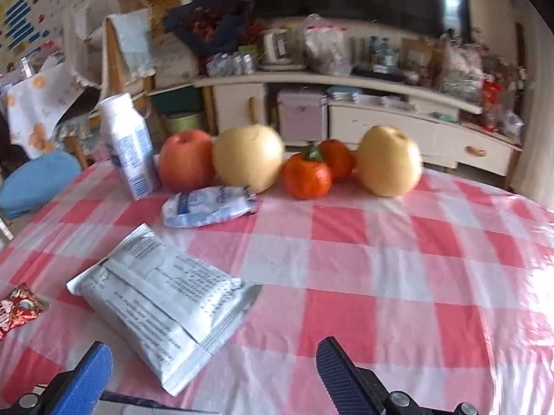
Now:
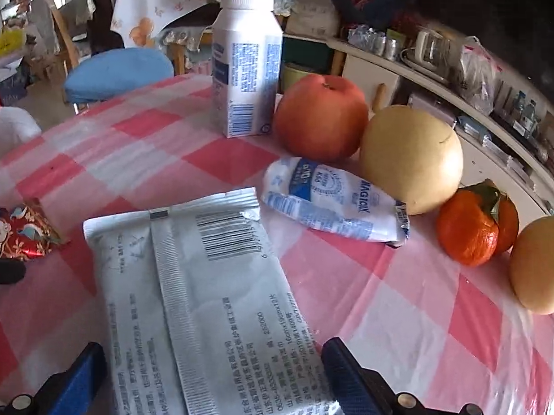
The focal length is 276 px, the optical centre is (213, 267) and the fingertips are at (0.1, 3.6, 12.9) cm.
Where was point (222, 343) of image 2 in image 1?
[165, 282]
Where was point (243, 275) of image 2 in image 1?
[159, 256]
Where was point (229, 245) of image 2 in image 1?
[145, 250]
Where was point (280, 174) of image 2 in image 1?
[170, 206]
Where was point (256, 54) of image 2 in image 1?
[132, 141]
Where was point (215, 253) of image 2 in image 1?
[141, 256]
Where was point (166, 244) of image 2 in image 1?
[116, 266]
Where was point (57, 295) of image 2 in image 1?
[71, 322]
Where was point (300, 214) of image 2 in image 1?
[187, 222]
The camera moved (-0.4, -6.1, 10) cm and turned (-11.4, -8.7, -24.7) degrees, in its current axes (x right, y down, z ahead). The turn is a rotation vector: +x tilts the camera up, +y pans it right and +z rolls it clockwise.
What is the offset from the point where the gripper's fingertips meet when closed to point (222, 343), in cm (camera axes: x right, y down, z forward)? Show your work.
Same point in image 1: (165, 282)
Lens distortion: small
Corrected for the turn = (165, 282) rotated by (11.4, 8.7, 24.7) degrees = (216, 216)
Disparity in y = 216 − 343 = -127 px
Pixels from centre = 216 − 267 = -51 px
Depth = (focal length × move down − pixels from centre × move ahead) / disparity = (276 × (-6.1) − (-51) × 10) / (-127) = (-1683.6 − (-510)) / (-127) = -1173.6 / (-127) = 9.2 cm
Right of the camera = (x − centre x) × depth / focal length = (222 − 213) × 9.2 / 276 = 0.3 cm
Down from the camera = (y − centre y) × depth / focal length = (343 − 267) × 9.2 / 276 = 2.5 cm
Offset = (right, down, depth) − fingertips = (0.3, 2.5, 9.2) − (0.1, 3.6, 12.9) = (0.2, -1.1, -3.7) cm
Would closing now pinch that exact spot? no
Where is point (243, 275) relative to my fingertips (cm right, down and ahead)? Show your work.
Same point in image 1: (159, 256)
Lens distortion: small
Corrected for the turn = (159, 256) rotated by (11.4, 8.7, 24.7) degrees = (221, 189)
Disparity in y = 189 − 275 = -86 px
Pixels from centre = 189 − 267 = -78 px
Depth = (focal length × move down − pixels from centre × move ahead) / disparity = (276 × (-6.1) − (-78) × 10) / (-86) = (-1683.6 − (-780)) / (-86) = -903.6 / (-86) = 10.5 cm
Right of the camera = (x − centre x) × depth / focal length = (243 − 213) × 10.5 / 276 = 1.1 cm
Down from the camera = (y − centre y) × depth / focal length = (275 − 267) × 10.5 / 276 = 0.3 cm
Offset = (right, down, depth) − fingertips = (1.1, 0.3, 10.5) − (0.1, 3.6, 12.9) = (1.0, -3.3, -2.4) cm
Would closing now pinch that exact spot? no
